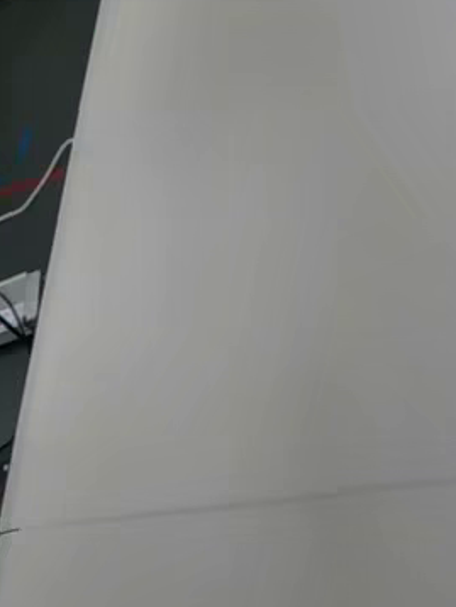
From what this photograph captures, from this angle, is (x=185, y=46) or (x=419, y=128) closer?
(x=419, y=128)

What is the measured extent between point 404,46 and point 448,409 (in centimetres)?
23.2

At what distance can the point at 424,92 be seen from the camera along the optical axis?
1.235 ft

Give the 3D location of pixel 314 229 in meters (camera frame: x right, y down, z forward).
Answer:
(0.047, -0.040, 0.362)

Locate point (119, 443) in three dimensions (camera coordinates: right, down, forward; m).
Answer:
(-0.055, 0.070, 0.348)

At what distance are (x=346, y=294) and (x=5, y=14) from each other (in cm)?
255.4

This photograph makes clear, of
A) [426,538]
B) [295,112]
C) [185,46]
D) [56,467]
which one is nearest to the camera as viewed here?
[426,538]

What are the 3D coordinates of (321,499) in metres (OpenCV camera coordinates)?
(0.039, 0.081, 0.293)

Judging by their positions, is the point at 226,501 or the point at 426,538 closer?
the point at 426,538

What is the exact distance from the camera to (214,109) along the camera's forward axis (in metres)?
0.448

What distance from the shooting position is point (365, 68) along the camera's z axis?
405mm

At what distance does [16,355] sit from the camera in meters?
1.460

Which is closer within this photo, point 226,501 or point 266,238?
point 226,501

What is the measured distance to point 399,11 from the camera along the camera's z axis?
41.9cm

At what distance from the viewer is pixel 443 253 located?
323mm

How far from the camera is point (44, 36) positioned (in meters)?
2.210

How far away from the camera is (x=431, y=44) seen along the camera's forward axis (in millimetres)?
392

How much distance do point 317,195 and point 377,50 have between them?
0.379 feet

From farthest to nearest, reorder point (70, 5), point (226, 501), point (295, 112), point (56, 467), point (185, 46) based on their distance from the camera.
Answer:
1. point (70, 5)
2. point (185, 46)
3. point (295, 112)
4. point (56, 467)
5. point (226, 501)

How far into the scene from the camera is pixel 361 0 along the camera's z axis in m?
0.440

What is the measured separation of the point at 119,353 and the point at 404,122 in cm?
20.6

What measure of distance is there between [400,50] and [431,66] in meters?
0.028

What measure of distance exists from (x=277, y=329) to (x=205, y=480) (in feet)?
0.262
